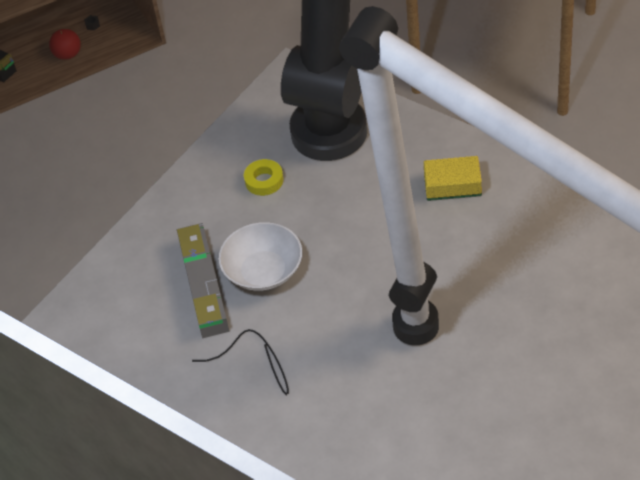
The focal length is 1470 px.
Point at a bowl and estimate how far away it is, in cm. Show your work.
Position in the image: (260, 256)
Endpoints: (233, 282), (287, 228)
Size in pixels = √((287 - 233)² + (282 - 228)²) = 76 px
Actual size ≈ 12.1 cm
Depth = focal length · actual size / size in pixels = 1470 · 12.1 / 76 = 234.0 cm
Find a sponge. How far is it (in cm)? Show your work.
Position in the image: (452, 178)
Endpoints: (425, 180), (480, 175)
Size in pixels = √((480 - 425)² + (180 - 175)²) = 55 px
Actual size ≈ 8.7 cm
Depth = focal length · actual size / size in pixels = 1470 · 8.7 / 55 = 232.5 cm
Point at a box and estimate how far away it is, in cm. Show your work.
Position in the image: (202, 280)
Endpoints: (189, 283), (215, 277)
Size in pixels = √((215 - 189)² + (283 - 277)²) = 27 px
Actual size ≈ 4.1 cm
Depth = focal length · actual size / size in pixels = 1470 · 4.1 / 27 = 223.2 cm
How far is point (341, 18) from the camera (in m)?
2.29
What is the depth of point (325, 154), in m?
2.42
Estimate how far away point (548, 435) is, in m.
2.06
